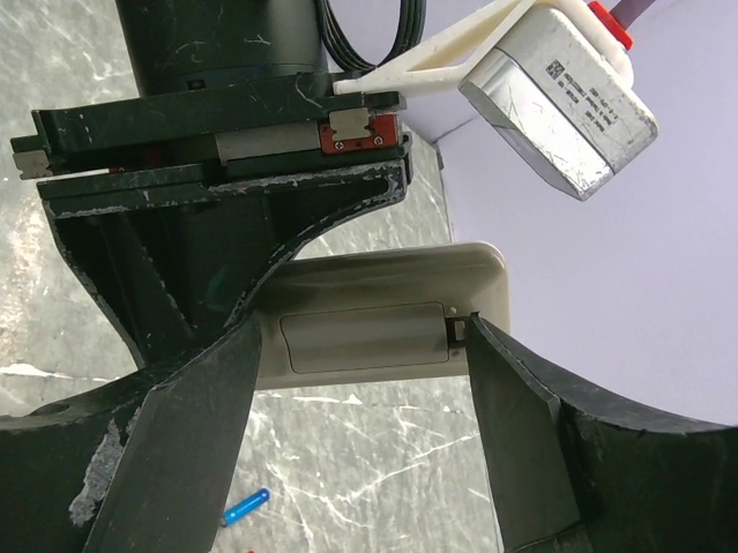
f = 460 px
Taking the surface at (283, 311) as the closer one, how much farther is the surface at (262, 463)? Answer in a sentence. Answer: How much farther the surface at (262, 463) is than the surface at (283, 311) from the camera: 23.0 cm.
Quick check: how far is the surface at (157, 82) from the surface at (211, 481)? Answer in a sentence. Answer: The vector from the surface at (157, 82) to the surface at (211, 481) has a length of 10.3 cm.
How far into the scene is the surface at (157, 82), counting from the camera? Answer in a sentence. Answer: From the lens, the surface at (157, 82) is about 11.9 cm away.
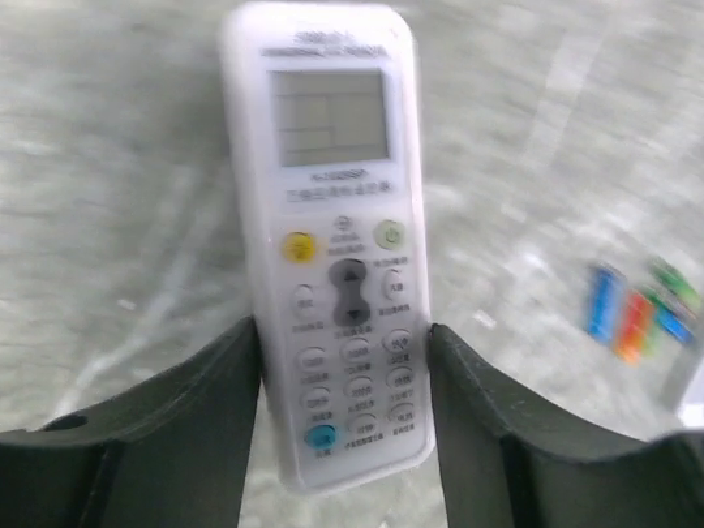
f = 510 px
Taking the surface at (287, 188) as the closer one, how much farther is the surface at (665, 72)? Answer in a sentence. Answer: How much farther the surface at (665, 72) is than the surface at (287, 188) from the camera: 12.8 cm.
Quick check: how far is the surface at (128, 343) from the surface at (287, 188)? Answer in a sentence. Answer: The vector from the surface at (128, 343) to the surface at (287, 188) has a length of 9.7 cm.
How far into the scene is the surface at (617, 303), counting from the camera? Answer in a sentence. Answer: From the lens, the surface at (617, 303) is about 30.3 cm away.
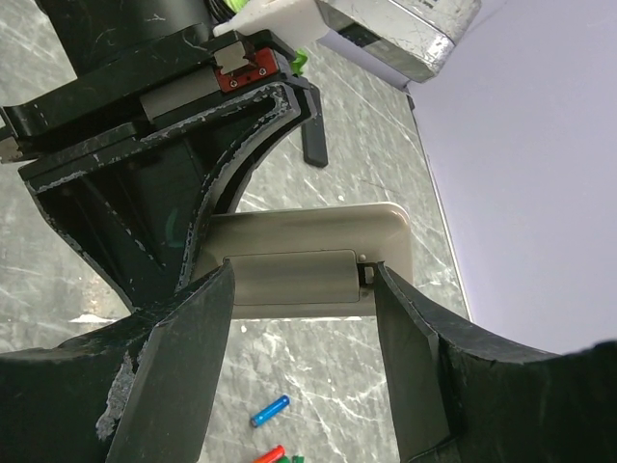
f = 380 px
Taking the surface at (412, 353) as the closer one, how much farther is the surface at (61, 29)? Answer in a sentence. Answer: How much farther the surface at (61, 29) is than the surface at (412, 353) from the camera: 3.8 cm.
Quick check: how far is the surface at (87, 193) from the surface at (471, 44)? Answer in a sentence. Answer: The vector from the surface at (87, 193) to the surface at (471, 44) has a length of 83.7 cm.
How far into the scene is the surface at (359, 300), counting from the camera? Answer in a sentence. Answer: From the lens, the surface at (359, 300) is about 15.5 cm away.
